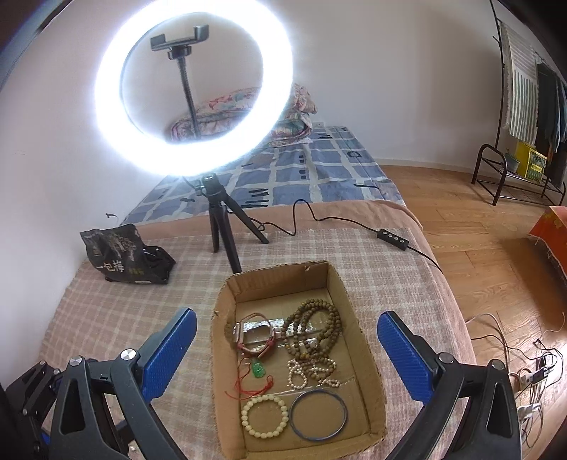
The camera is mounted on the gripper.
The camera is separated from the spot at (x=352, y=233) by 454 millimeters.
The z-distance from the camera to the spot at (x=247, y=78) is 1132 millimeters.
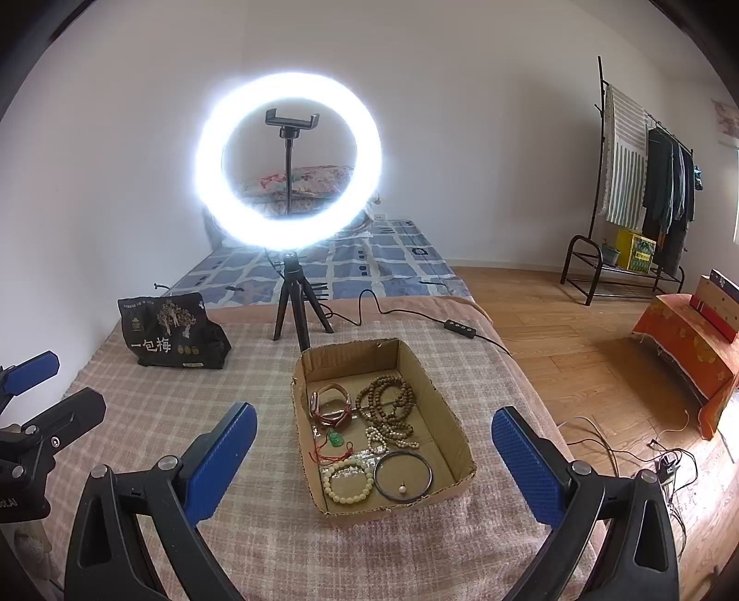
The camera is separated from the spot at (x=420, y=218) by 1690 millimeters.
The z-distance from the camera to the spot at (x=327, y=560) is 216 millimeters.
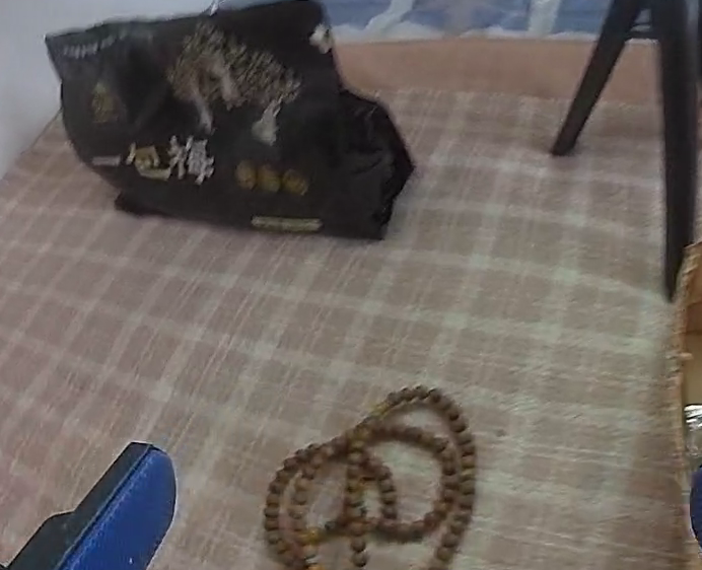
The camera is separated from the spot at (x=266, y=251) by 389 millimeters.
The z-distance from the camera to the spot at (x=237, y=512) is 278 millimeters.
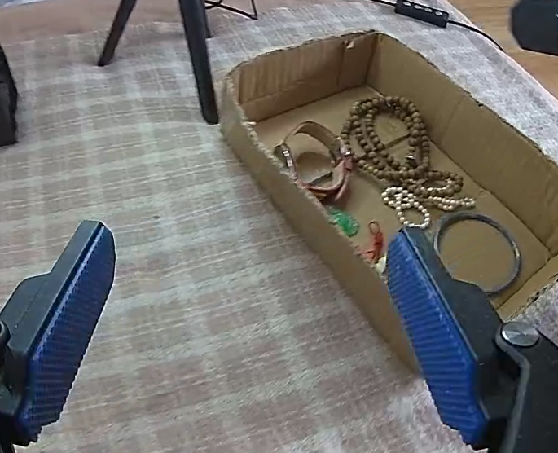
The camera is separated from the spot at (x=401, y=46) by 413 millimeters.
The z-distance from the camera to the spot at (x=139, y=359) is 289 millimeters.
